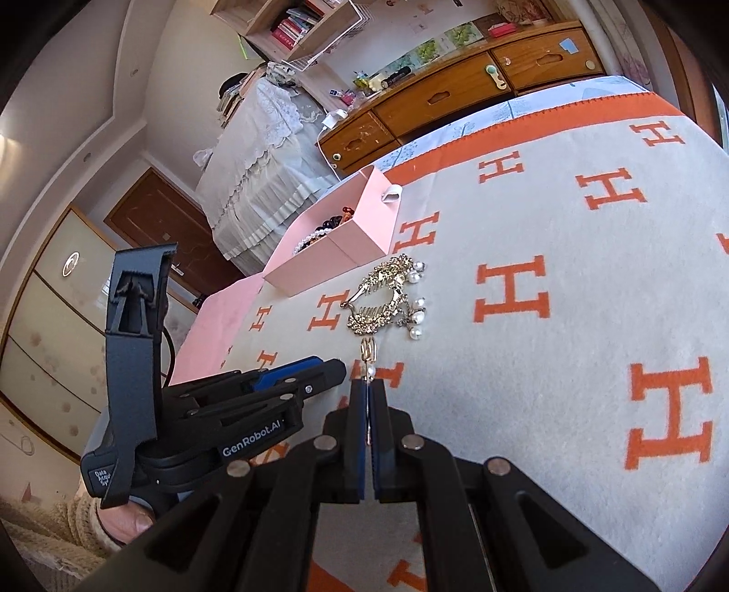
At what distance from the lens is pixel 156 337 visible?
0.090 m

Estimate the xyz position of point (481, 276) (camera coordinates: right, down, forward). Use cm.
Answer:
(7.4, -2.4, 16.5)

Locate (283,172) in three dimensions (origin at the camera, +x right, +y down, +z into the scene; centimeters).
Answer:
(-39.3, -67.4, 116.5)

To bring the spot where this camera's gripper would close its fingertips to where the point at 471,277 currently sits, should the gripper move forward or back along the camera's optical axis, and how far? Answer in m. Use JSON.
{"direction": "forward", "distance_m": 0.041}

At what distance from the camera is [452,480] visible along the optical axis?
6.1cm

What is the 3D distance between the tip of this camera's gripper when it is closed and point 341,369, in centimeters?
6.9

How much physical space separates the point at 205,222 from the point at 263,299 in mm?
3258

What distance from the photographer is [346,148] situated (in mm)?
1027

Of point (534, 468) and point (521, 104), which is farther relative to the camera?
point (521, 104)

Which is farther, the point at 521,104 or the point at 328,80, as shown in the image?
the point at 328,80

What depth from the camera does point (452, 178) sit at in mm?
257

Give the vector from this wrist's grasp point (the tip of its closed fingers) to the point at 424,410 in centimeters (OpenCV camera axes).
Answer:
(3.0, 1.5, 1.2)

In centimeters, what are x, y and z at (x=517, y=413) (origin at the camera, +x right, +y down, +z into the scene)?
(6.8, 4.5, 10.6)

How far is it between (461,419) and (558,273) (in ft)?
0.313

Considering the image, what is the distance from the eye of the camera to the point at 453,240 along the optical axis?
0.203m

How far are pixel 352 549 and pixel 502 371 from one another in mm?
125

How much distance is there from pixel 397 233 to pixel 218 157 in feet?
6.243

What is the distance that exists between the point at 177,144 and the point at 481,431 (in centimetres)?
318.9

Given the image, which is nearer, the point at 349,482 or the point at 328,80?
the point at 349,482

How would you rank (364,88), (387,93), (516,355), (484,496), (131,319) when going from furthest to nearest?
(364,88) → (387,93) → (516,355) → (131,319) → (484,496)

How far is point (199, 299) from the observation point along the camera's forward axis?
2.678 m

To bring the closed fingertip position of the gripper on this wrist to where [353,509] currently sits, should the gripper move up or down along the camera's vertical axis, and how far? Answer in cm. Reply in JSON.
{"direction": "down", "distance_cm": 7.4}

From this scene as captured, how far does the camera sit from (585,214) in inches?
5.05

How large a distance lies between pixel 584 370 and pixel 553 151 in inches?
7.88

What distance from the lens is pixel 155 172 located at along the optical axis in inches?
92.67

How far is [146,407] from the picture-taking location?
83 mm

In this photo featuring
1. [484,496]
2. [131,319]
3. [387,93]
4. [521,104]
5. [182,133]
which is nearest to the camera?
[484,496]
